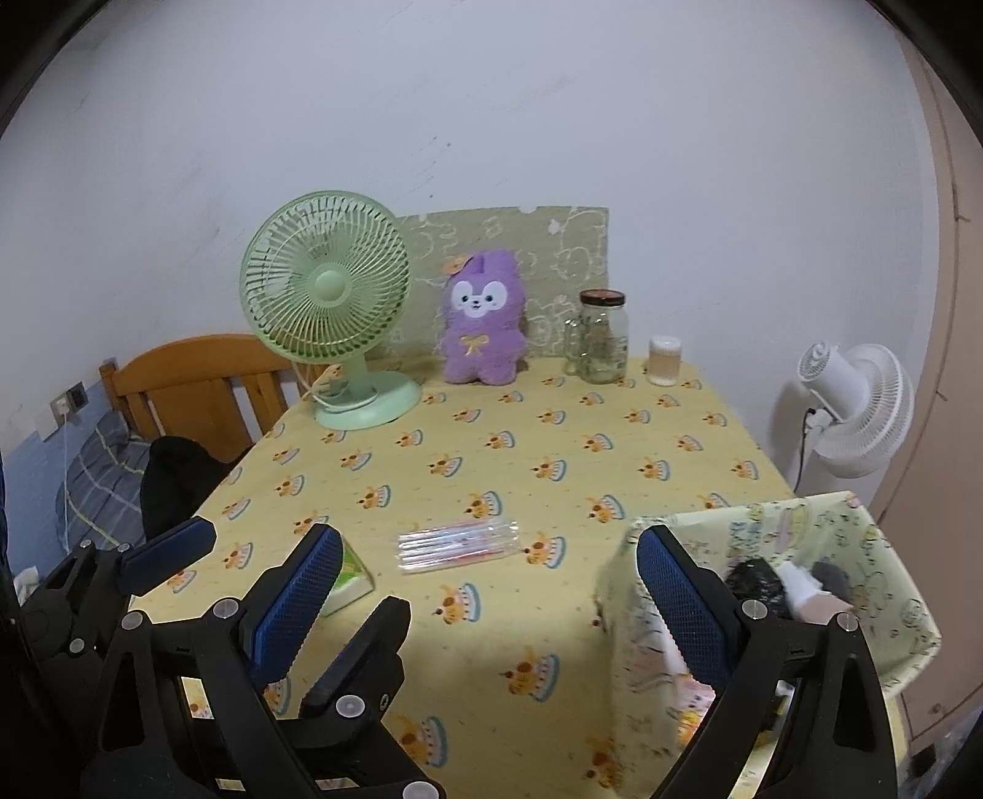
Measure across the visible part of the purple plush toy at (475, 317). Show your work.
Actual span ~ 12.0 cm
Edges: (446, 317), (520, 317)
Span in the image = 520 - 446 = 74 px
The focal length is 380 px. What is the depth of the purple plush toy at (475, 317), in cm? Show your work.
Depth = focal length * actual span / span in the image = 380 * 12.0 / 74 = 61.6 cm
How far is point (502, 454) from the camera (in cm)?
44.5
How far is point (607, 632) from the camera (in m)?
0.237
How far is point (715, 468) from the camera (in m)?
0.384
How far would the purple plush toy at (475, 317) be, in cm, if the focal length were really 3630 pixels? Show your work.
Depth = focal length * actual span / span in the image = 3630 * 12.0 / 74 = 588.6 cm
